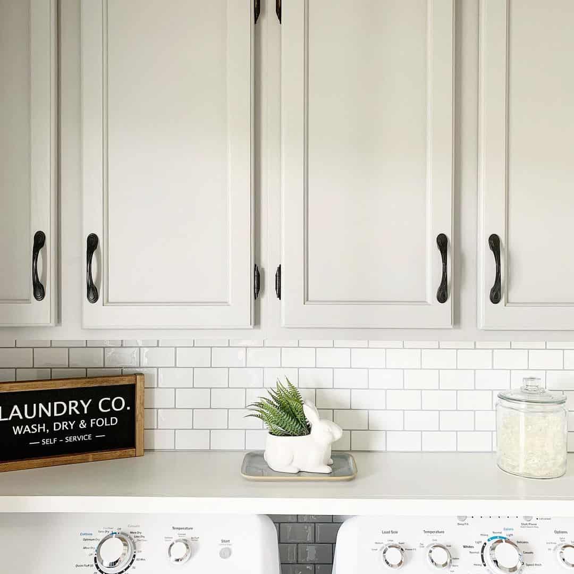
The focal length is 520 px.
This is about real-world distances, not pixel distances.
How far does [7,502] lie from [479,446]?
4.15 ft

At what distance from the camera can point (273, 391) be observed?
155 cm

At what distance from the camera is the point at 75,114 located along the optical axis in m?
1.26

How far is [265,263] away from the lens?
4.20 ft

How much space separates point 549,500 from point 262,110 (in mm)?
1123

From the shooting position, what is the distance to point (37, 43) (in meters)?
1.24

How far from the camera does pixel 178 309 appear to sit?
126 cm

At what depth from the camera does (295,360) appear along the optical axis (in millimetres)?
1566

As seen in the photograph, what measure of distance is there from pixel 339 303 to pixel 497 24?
30.1 inches

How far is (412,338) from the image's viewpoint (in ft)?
4.18

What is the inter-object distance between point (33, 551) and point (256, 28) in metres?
1.34

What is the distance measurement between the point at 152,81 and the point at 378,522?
117 cm

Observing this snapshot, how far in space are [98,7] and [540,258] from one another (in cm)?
122

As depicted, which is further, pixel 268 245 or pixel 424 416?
pixel 424 416

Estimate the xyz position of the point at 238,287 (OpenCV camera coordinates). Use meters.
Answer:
(-0.12, 0.00, 1.26)

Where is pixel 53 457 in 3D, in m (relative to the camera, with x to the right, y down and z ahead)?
(-0.63, 0.46, 1.40)

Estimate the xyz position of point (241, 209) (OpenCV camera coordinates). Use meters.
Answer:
(-0.11, -0.19, 1.26)

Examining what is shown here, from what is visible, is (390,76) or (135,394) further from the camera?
(135,394)

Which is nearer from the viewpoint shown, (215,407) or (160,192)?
(160,192)

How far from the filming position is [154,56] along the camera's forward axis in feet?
4.10

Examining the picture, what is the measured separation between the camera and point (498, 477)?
1.32 meters
